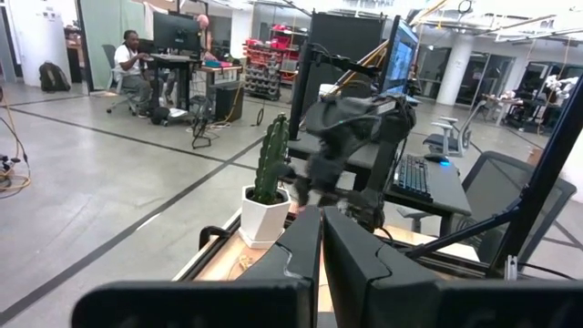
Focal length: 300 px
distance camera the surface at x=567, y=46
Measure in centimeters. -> about 433.3 cm
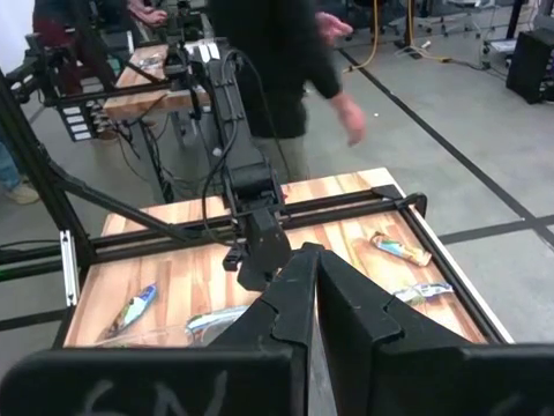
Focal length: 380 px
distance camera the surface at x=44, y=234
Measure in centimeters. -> about 243.3 cm
